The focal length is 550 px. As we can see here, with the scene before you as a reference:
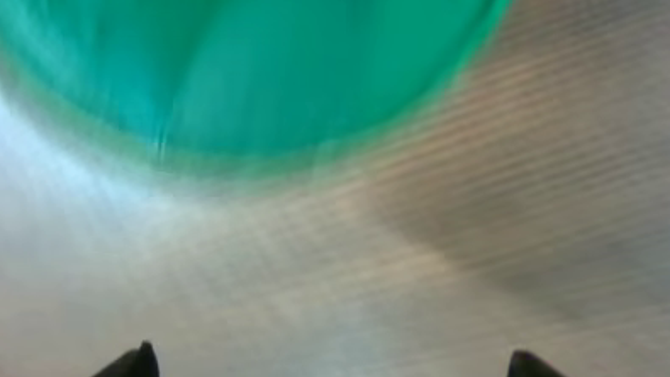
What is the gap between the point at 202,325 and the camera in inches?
6.75

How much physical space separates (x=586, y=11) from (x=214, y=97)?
95 mm

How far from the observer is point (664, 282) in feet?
0.468

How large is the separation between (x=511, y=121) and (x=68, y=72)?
120 millimetres

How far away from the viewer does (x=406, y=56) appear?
0.446 feet

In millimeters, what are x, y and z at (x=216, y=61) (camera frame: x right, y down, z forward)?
(-31, -33, 144)

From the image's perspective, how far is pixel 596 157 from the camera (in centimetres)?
13.6

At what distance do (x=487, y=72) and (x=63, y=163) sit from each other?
0.124 meters

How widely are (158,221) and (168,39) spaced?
53 millimetres

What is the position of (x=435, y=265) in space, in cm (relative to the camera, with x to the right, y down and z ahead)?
(2.8, 2.1, 15.2)

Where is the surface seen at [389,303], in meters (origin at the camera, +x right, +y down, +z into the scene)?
(0.015, 0.033, 0.158)

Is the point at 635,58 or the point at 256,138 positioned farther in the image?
the point at 256,138

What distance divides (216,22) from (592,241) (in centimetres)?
11.3

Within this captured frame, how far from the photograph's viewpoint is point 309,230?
0.510ft

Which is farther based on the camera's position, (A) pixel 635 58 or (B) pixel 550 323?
(B) pixel 550 323

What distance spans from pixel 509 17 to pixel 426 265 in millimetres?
68

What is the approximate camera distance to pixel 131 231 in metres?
0.166

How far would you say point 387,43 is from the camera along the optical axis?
0.136 m

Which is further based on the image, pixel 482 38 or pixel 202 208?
pixel 202 208

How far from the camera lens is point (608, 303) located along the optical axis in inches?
5.78

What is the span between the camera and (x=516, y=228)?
0.476 ft
